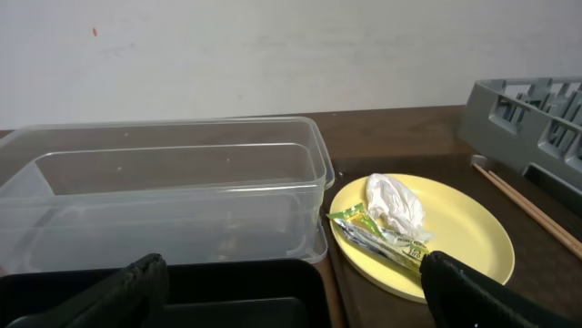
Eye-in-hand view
the white tissue width, estimated: 0.07 m
the plate at <471, 237> ↔ the white tissue at <395, 206> distance: 0.09 m
